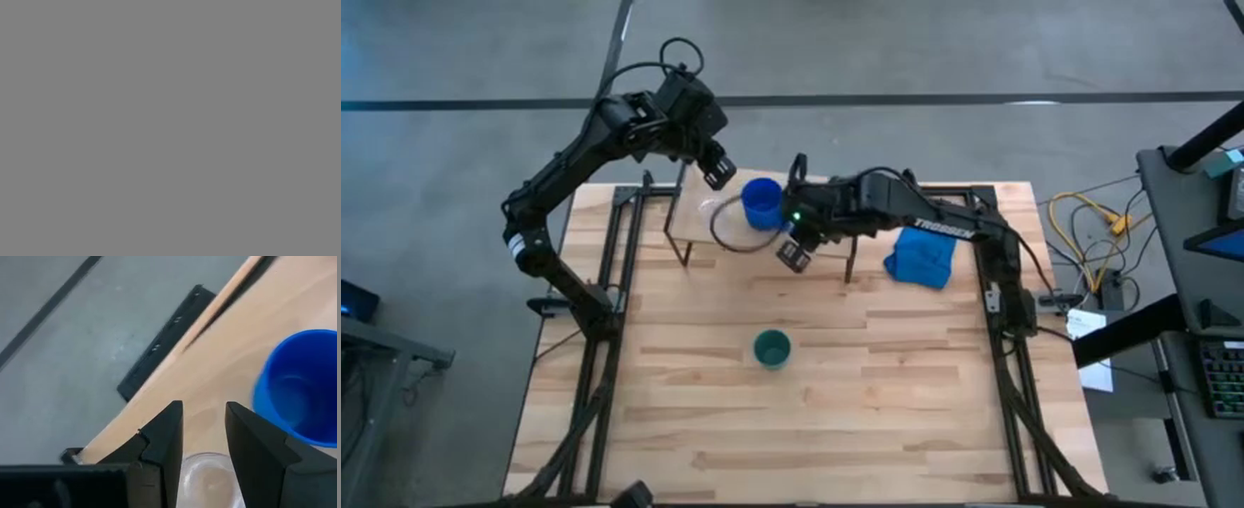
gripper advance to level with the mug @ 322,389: 132 mm
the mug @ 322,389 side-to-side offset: right by 128 mm
